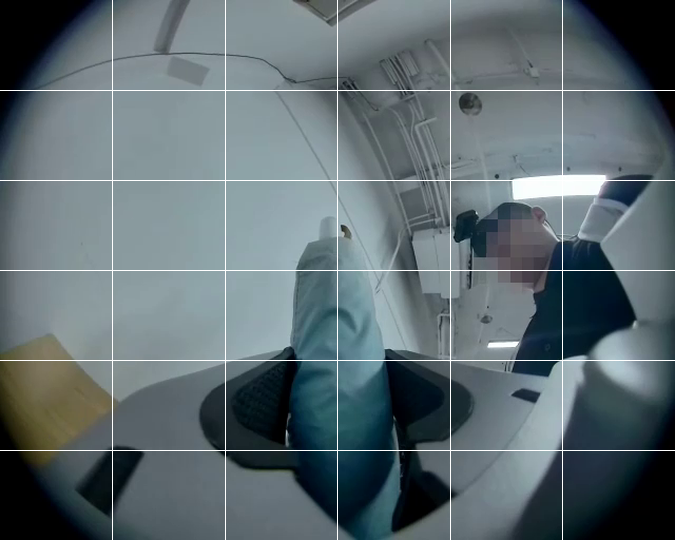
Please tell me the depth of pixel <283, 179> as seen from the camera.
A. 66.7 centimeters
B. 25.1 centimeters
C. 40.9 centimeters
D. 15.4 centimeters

A. 66.7 centimeters

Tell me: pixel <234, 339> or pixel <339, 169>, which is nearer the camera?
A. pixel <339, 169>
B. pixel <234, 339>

B. pixel <234, 339>

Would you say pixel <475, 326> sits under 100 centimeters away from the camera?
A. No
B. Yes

A. No

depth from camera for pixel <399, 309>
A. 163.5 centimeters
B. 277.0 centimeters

A. 163.5 centimeters

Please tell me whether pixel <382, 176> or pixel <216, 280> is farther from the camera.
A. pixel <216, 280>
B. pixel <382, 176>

B. pixel <382, 176>

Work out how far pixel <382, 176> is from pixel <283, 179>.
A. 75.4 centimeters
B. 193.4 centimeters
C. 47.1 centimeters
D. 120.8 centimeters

D. 120.8 centimeters

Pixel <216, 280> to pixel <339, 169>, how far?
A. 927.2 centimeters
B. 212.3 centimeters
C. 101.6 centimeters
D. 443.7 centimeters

C. 101.6 centimeters

